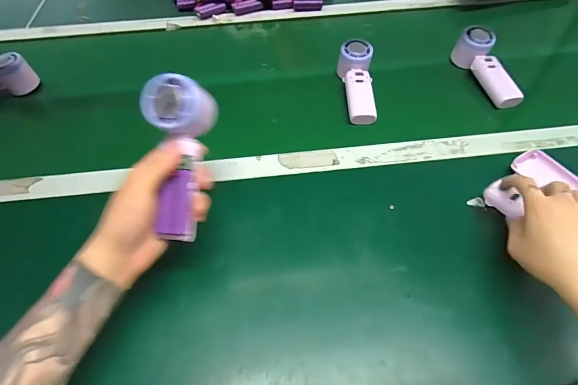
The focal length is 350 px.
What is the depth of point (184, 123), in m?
0.34
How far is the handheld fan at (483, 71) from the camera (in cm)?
61.1
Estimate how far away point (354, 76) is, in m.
0.58
